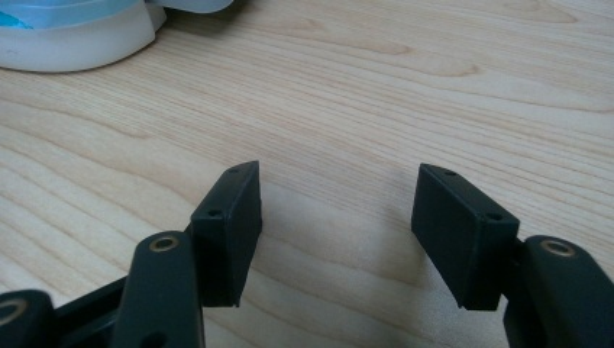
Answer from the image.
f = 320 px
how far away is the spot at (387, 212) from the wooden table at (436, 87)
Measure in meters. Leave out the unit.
0.068
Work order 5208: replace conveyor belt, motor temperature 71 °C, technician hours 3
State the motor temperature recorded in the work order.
71 °C
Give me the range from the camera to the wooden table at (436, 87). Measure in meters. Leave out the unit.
0.142
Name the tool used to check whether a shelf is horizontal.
A spirit level
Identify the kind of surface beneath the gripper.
It is a light surface with a wood-grain pattern.
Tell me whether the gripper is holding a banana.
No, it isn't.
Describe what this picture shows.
A black two-fingered gripper is open over a pale wood-grain surface, with part of a white and light blue object at the top left.
